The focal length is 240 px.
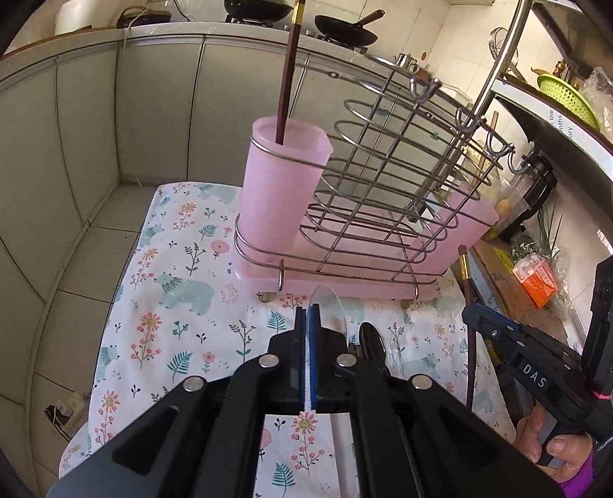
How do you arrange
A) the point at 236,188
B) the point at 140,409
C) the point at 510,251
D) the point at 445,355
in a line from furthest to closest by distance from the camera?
1. the point at 510,251
2. the point at 236,188
3. the point at 445,355
4. the point at 140,409

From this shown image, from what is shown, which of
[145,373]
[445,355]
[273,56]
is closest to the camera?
[145,373]

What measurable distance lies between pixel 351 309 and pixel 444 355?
0.487 feet

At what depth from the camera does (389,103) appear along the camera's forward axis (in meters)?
0.828

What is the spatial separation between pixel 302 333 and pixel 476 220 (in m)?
0.216

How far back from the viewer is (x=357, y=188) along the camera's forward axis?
1.147 m

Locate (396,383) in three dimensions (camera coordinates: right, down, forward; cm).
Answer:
(3.1, 4.6, 6.9)

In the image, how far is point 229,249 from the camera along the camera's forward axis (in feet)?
0.917

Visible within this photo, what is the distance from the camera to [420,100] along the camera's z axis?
10.4 centimetres

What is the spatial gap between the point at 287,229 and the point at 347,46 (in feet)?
3.722

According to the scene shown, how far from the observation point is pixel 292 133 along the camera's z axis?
0.577 feet

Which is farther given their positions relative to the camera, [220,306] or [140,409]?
[220,306]

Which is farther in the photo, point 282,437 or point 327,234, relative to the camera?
point 327,234

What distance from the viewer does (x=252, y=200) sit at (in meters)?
0.184

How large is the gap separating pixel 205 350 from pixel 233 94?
889mm

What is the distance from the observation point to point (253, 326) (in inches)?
8.88

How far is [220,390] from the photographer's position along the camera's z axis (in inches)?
2.62

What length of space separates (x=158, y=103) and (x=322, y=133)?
926 mm

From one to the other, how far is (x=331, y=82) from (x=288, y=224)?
0.829 metres

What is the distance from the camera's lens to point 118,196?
2.826 feet

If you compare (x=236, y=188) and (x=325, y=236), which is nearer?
(x=325, y=236)

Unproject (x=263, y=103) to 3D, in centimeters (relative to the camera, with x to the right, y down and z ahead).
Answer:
(-16.5, -55.1, 79.6)

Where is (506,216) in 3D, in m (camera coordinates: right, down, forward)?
(0.511, -0.083, 0.461)
